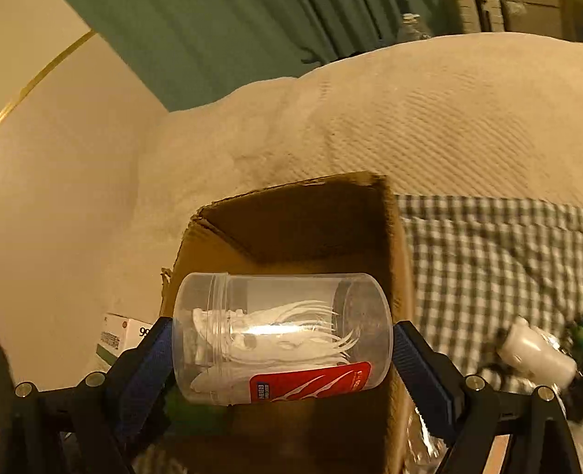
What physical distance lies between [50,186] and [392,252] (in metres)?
0.790

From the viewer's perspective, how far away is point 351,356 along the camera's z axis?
10.1 cm

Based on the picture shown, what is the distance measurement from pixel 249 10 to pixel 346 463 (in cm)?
175.4

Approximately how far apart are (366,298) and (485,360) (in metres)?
0.223

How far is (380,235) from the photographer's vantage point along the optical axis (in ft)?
0.948

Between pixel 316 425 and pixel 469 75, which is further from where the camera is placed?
pixel 469 75

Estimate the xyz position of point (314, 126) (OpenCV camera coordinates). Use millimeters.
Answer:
(38, -183, 447)

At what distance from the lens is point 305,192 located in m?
0.259

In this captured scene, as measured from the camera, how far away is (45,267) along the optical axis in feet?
1.708

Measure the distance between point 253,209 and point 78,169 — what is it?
0.644 m

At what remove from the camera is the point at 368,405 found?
24.8 centimetres

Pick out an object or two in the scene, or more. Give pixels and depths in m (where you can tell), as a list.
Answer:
- cream blanket (448, 116): 0.323 m
- checked cloth (509, 255): 0.255 m
- clear plastic jar (282, 339)
- medicine box (120, 334)
- small white bottle (536, 353)
- cream wall (32, 163)

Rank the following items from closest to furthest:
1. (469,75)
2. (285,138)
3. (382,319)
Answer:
(382,319) < (469,75) < (285,138)

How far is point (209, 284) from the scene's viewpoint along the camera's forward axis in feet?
0.357

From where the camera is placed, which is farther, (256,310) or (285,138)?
(285,138)

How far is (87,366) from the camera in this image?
564mm

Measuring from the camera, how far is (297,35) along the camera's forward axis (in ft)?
5.140

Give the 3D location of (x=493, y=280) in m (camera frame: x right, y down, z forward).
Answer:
(0.224, 0.046, 0.256)
